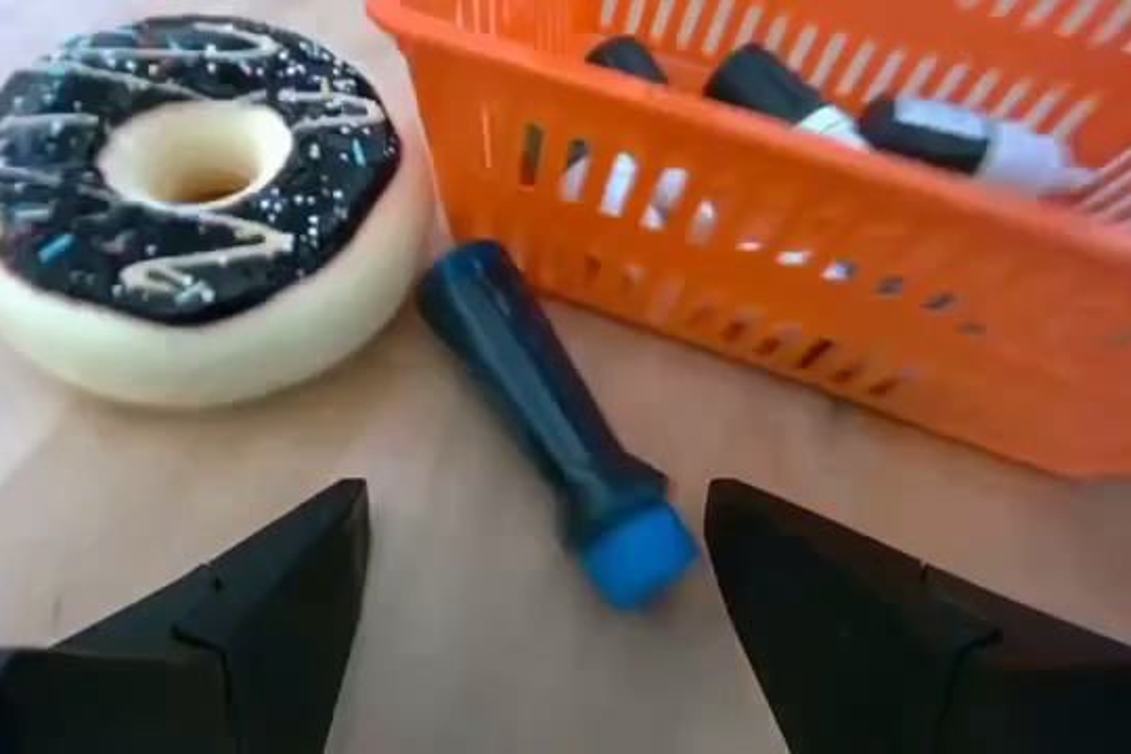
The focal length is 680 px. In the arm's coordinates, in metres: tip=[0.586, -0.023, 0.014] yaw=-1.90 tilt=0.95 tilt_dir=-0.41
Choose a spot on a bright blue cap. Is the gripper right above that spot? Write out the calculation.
Bright blue cap: at (639, 558)
Going straight down, the gripper lands at: (535, 501)
Offset right in the picture ≈ 0.014 m
Offset up in the picture ≈ -0.011 m
Picture right, in the arm's axes = (cos(yaw), sin(yaw)) = (cos(-1.90), sin(-1.90)) = (-0.323, -0.946)
Picture up, in the arm's axes = (-sin(yaw), cos(yaw)) = (0.946, -0.323)
Move = offset right × picture right + offset up × picture up = 0.014 × (-0.323, -0.946) + (-0.011) × (0.946, -0.323) = (-0.015, -0.010) m
New position = tip + move = (0.586, -0.023) + (-0.015, -0.010) = (0.571, -0.033) m
Distance to move = √((-0.015)² + (-0.010)²) = 0.018 m
Lined up (within 0.02 m)? 0.018 < 0.02, so yes
